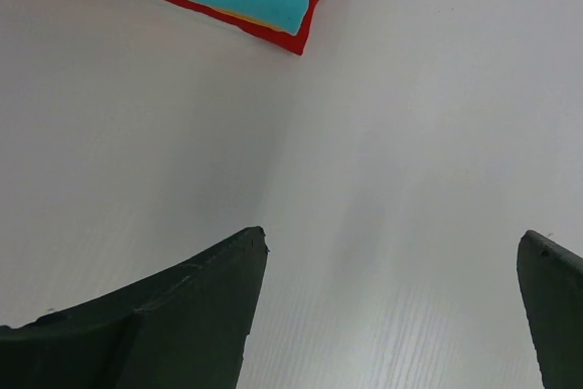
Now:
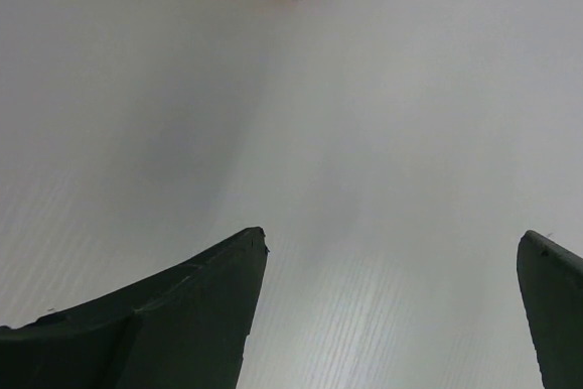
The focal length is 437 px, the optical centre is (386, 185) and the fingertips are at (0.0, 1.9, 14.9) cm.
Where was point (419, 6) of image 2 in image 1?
[422, 47]
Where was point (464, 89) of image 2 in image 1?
[478, 120]
